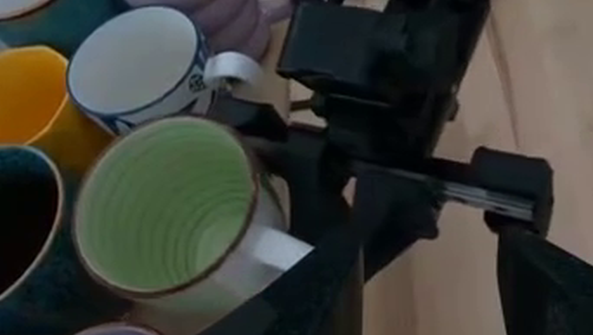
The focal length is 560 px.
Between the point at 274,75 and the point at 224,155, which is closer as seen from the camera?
the point at 224,155

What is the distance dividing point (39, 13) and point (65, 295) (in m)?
0.182

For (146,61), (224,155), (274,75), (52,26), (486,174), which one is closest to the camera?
(486,174)

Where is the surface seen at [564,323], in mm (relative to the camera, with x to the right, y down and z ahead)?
(36, 21, 72)

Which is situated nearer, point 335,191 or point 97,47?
point 335,191

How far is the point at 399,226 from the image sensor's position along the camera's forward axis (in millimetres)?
267

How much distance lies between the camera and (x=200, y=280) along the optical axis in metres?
0.247

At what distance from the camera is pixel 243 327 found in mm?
69

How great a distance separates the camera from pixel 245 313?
0.233ft

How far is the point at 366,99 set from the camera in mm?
257

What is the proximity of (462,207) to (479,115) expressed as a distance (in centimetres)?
10.5

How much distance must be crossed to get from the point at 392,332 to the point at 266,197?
269 mm

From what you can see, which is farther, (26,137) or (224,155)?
(26,137)

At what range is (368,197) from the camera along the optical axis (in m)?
0.260

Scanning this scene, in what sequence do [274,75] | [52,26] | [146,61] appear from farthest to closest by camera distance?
[274,75]
[52,26]
[146,61]

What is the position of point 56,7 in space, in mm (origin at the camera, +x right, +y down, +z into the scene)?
(-152, -103, 387)

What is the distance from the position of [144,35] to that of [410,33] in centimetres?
19.4

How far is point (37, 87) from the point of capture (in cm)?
40.3

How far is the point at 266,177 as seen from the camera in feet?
0.905

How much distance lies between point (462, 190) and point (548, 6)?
442 mm

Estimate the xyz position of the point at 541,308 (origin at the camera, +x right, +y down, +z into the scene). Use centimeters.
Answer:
(3.6, 2.1, 7.9)

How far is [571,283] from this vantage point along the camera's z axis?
74 millimetres

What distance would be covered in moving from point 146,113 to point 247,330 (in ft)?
0.926
